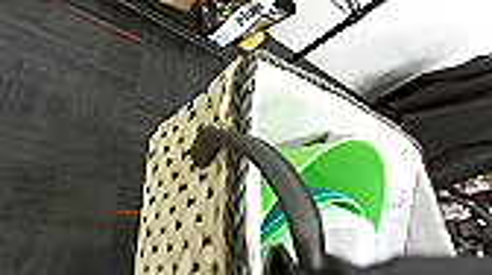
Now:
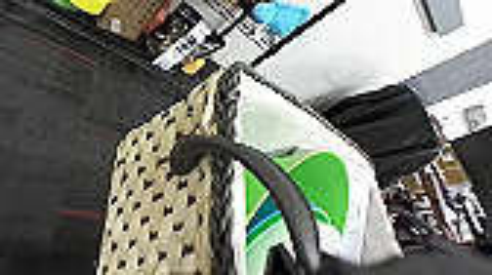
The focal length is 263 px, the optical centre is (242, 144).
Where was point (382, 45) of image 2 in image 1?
[483, 3]
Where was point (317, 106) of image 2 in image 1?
[384, 83]
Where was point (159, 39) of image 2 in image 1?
[217, 8]
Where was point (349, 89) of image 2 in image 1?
[426, 63]
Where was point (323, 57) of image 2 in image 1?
[401, 23]
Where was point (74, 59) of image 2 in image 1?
[121, 38]
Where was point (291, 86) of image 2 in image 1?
[354, 61]
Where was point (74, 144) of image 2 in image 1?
[127, 136]
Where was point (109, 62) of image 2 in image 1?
[158, 40]
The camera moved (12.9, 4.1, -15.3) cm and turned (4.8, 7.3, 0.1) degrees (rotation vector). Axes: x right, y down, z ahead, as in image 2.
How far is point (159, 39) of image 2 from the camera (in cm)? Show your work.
Match in image 1: (217, 8)
Lens distortion: small
Without the rotation = (217, 8) rotated by (-4.8, -7.3, -0.1) degrees = (184, 33)
Disparity in x = 184 − 159 = 25 px
Pixels from centre = 184 − 242 = -58 px
Depth = (focal length × move right − pixels from centre × move ahead) ÷ disparity = (263 × 12.9 − (-58) × (-15.3)) ÷ 25 = (3392.7 − 887.4) ÷ 25 = 2505.3 ÷ 25 = 100.2 cm
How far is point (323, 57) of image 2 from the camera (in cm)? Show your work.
Match in image 1: (401, 23)
Lens distortion: small
Without the rotation = (401, 23) rotated by (-4.8, -7.3, -0.1) degrees = (354, 55)
Disparity in x = 354 − 323 = 31 px
Pixels from centre = 354 − 242 = 112 px
Depth = (focal length × move right − pixels from centre × move ahead) ÷ disparity = (263 × 12.9 − 112 × (-15.3)) ÷ 31 = (3392.7 − (-1713.6)) ÷ 31 = 5106.3 ÷ 31 = 164.7 cm
